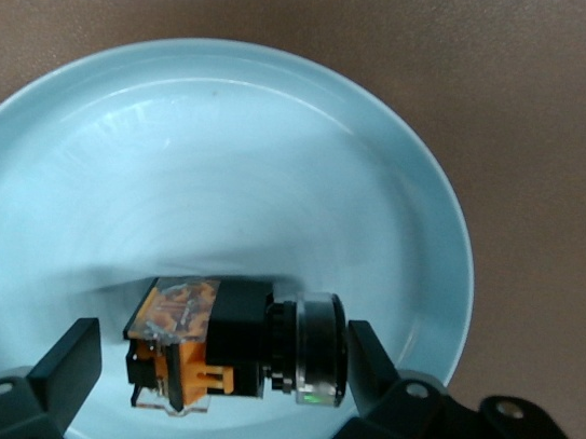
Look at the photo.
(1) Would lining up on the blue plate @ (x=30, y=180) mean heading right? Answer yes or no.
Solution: no
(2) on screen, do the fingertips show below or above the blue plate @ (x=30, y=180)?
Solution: below
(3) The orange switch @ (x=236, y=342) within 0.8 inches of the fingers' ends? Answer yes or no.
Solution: no
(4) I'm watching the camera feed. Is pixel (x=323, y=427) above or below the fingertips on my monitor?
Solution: below
